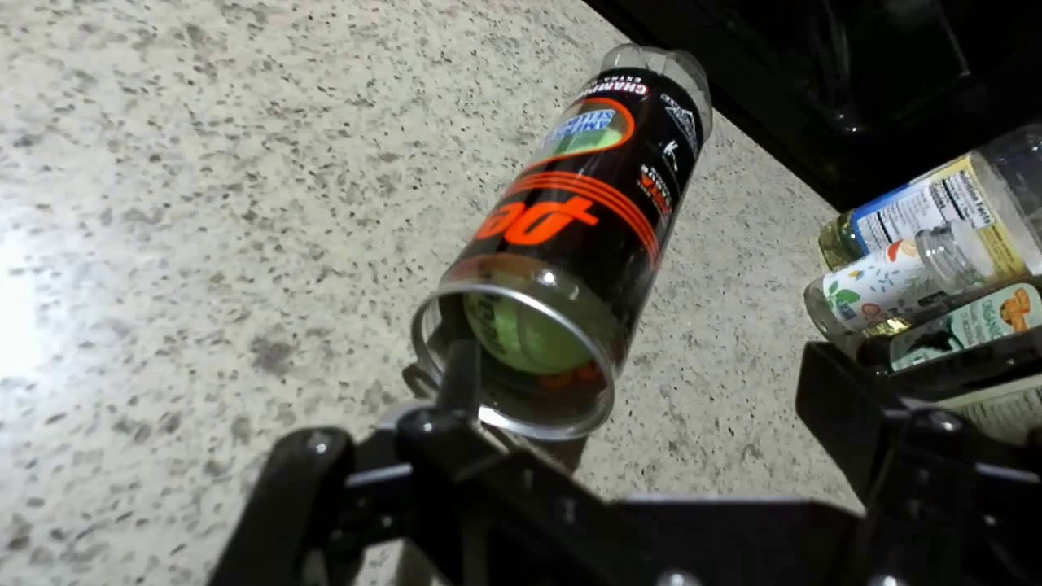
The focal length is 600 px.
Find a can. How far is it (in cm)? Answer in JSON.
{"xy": [544, 286], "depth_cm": 19.0}
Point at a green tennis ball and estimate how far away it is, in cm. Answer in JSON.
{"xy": [530, 343], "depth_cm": 21.4}
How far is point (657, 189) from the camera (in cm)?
24.7
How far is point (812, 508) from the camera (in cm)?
9.5
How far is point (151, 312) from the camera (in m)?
0.188
